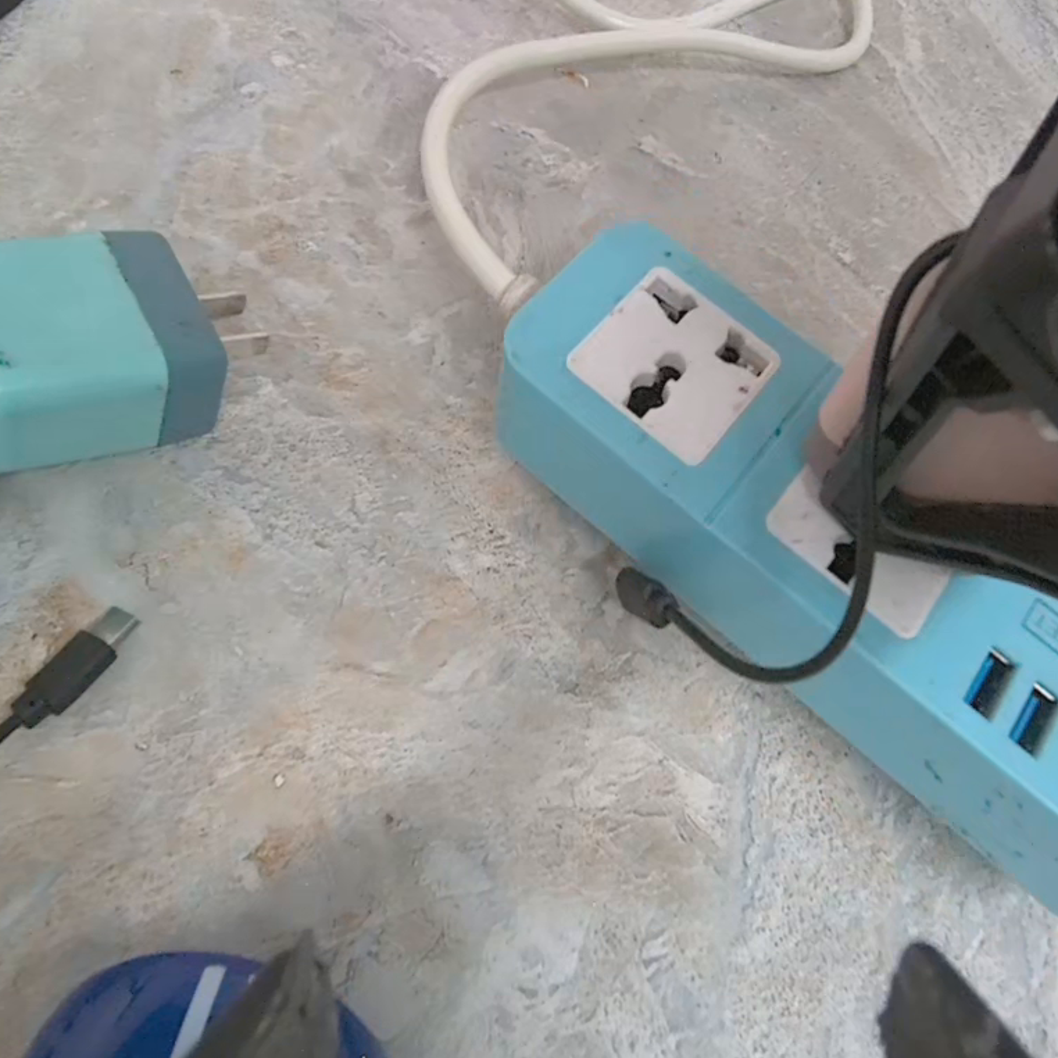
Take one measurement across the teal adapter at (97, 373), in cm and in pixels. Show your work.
Physical size ≈ 4.4 cm
Edge pixels: (74, 234), (111, 452)
Size in pixels = sqrt((111 - 74)^2 + (452 - 234)^2) = 221 px
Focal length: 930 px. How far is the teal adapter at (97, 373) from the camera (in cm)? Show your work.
Depth = focal length * physical size / size in pixels = 930 * 4.4 / 221 = 18.5 cm
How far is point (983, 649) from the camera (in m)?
0.18
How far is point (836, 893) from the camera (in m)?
0.19
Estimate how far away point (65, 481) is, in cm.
20.2
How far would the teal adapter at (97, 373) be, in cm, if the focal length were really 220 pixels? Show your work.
Depth = focal length * physical size / size in pixels = 220 * 4.4 / 221 = 4.4 cm
